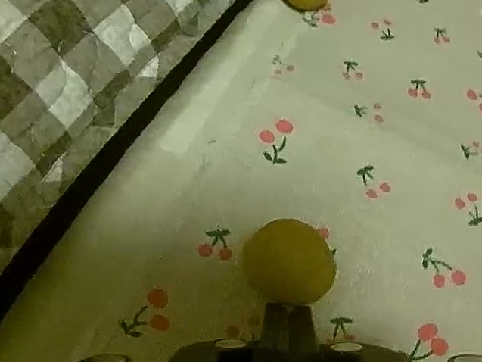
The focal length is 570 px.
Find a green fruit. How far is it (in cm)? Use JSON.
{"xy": [286, 257], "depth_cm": 16.5}
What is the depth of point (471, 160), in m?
0.218
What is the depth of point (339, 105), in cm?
21.8
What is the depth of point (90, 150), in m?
0.170
